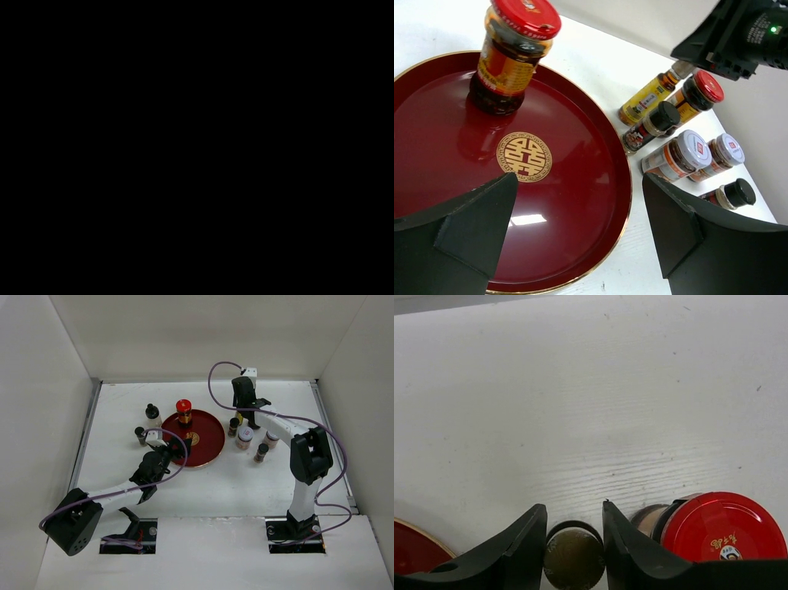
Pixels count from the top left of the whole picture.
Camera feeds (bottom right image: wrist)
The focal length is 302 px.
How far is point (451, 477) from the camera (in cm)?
28.7
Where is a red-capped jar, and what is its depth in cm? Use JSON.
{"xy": [724, 526], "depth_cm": 15.5}
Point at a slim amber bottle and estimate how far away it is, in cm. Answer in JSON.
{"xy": [573, 558], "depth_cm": 12.5}
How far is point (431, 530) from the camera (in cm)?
27.8
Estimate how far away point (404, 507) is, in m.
0.280
